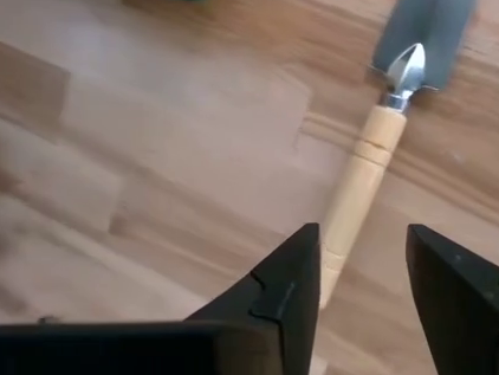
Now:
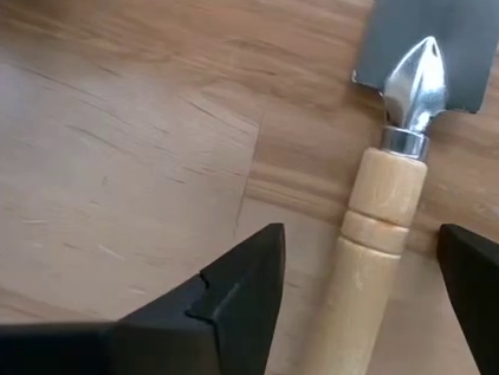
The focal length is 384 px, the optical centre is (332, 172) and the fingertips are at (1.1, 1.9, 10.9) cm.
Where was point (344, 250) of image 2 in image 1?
[352, 161]
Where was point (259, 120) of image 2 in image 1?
[313, 85]
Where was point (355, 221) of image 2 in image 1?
[360, 145]
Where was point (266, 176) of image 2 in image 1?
[313, 120]
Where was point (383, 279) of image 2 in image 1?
[373, 182]
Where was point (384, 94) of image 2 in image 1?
[387, 74]
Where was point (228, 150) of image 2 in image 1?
[293, 102]
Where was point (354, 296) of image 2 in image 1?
[354, 189]
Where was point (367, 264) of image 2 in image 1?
[364, 169]
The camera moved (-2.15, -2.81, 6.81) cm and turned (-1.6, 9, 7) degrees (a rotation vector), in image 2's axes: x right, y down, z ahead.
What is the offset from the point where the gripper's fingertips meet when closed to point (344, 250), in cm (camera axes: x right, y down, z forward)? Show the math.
Match in image 1: (352, 161)
Lens distortion: small
Without the rotation = (352, 161) rotated by (1.6, -9, -7) degrees = (289, 152)
Shift in y = 152 - 250 = -98 px
Pixels from centre = 152 - 172 = -20 px
Depth = (focal length * move down - pixels from centre * move ahead) / shift = (384 * (-2.81) - (-20) * 6.81) / (-98) = (-1079.04 - (-136.2)) / (-98) = -942.84 / (-98) = 9.6 cm
Right of the camera = (x - centre x) * depth / focal length = (344 - 332) * 9.6 / 384 = 0.3 cm
Down from the camera = (y - centre y) * depth / focal length = (250 - 172) * 9.6 / 384 = 1.9 cm
From the fingertips = (right, down, depth) - fingertips = (0.3, 1.9, 9.6) - (1.1, 1.9, 10.9) = (-0.8, 0.0, -1.3) cm
Between the fingers? yes
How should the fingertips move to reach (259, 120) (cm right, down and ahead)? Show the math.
Match in image 1: (313, 85)
Lens distortion: small
Without the rotation = (313, 85) rotated by (1.6, -9, -7) degrees = (240, 78)
Shift in y = 78 - 120 = -42 px
Pixels from centre = 78 - 172 = -94 px
Depth = (focal length * move down - pixels from centre * move ahead) / shift = (384 * (-2.81) - (-94) * 6.81) / (-42) = (-1079.04 - (-640.14)) / (-42) = -438.9 / (-42) = 10.4 cm
Right of the camera = (x - centre x) * depth / focal length = (259 - 332) * 10.4 / 384 = -2.0 cm
Down from the camera = (y - centre y) * depth / focal length = (120 - 172) * 10.4 / 384 = -1.4 cm
From the fingertips = (right, down, depth) - fingertips = (-2.0, -1.4, 10.4) - (1.1, 1.9, 10.9) = (-3.1, -3.3, -0.5) cm
Between the fingers? no
